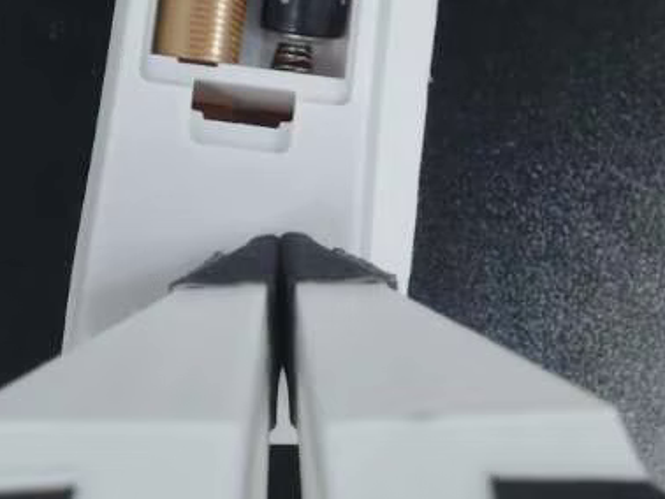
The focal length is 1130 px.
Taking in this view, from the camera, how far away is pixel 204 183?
0.161 m

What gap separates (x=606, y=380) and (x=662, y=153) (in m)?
0.041

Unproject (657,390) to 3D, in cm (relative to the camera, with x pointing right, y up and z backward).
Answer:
(5.6, -2.4, -19.5)

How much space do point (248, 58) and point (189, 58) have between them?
14 mm

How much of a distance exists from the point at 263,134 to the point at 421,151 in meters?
0.038

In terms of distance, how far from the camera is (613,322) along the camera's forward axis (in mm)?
196

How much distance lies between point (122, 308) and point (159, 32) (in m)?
0.042

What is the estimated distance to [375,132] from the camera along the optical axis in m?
0.178

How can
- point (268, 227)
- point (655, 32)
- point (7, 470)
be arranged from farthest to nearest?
point (655, 32) → point (268, 227) → point (7, 470)

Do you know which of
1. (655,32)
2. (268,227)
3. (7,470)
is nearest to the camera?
(7,470)

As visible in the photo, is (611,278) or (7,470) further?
(611,278)

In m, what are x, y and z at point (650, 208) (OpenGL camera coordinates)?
(0.056, 0.007, -0.198)

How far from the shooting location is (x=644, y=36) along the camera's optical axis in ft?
0.661

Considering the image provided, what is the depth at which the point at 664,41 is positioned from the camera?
202 millimetres

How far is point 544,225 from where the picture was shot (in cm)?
19.7

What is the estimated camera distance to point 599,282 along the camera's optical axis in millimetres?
197

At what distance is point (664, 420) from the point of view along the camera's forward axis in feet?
0.640

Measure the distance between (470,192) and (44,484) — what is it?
14.2 centimetres

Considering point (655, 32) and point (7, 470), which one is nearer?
point (7, 470)

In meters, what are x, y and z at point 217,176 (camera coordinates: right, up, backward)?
(-0.017, 0.011, -0.161)

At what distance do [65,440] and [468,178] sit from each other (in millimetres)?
139

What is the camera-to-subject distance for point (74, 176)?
19.1cm
